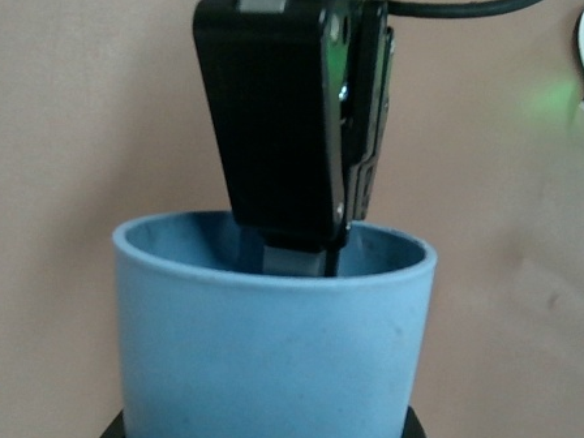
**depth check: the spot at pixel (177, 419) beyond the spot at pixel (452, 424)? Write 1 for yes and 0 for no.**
0

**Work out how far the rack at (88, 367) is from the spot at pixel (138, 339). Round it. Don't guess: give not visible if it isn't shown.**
not visible

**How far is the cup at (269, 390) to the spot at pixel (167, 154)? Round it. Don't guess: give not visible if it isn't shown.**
Roughly 0.40 m in a straight line.

